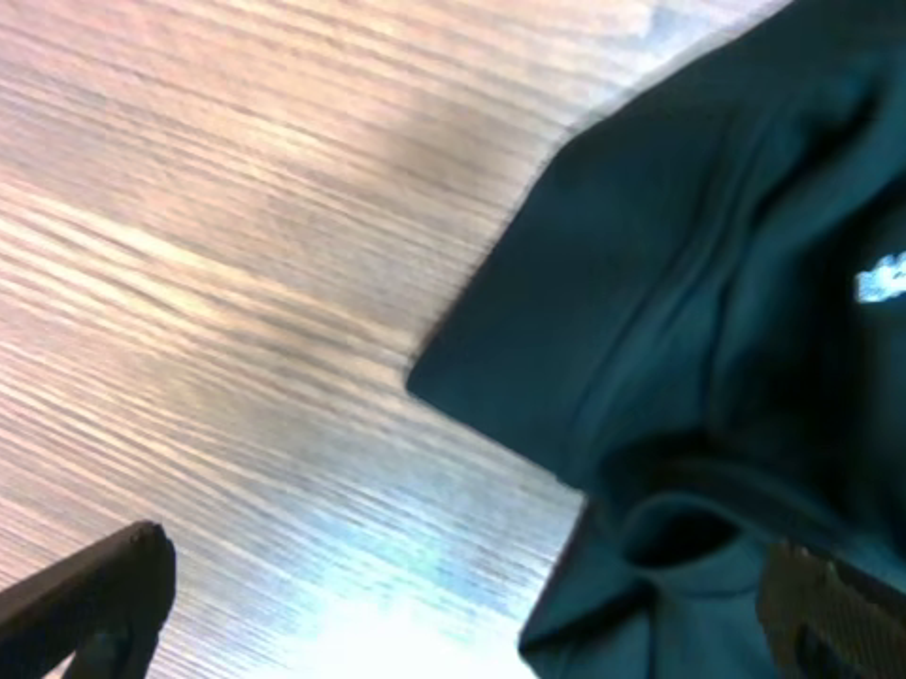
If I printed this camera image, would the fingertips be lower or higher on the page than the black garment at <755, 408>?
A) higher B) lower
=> B)
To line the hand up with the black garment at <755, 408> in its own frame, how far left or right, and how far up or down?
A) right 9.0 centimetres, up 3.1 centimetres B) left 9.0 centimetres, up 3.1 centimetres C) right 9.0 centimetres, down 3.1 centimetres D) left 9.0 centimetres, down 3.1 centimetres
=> C)
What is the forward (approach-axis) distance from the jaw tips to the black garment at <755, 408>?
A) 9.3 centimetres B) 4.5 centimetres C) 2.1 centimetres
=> A)
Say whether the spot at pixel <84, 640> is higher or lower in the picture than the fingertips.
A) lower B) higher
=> A)
